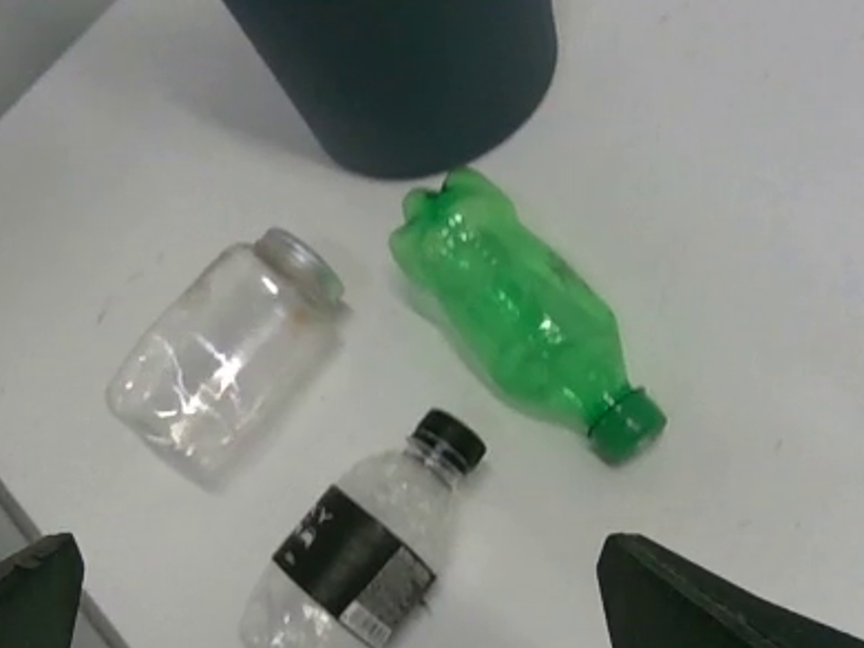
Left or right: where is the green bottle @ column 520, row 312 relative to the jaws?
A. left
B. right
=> B
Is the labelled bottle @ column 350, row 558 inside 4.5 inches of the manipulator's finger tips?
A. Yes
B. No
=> B
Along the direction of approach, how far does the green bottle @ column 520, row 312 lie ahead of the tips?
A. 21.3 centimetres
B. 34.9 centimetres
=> A
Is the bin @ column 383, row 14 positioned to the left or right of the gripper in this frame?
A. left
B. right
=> B
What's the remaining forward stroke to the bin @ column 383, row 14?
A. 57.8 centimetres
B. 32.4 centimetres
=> B
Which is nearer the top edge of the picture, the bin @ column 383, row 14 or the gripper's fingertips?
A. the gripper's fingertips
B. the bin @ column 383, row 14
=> B
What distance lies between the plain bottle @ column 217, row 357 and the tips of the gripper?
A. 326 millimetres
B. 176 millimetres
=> A
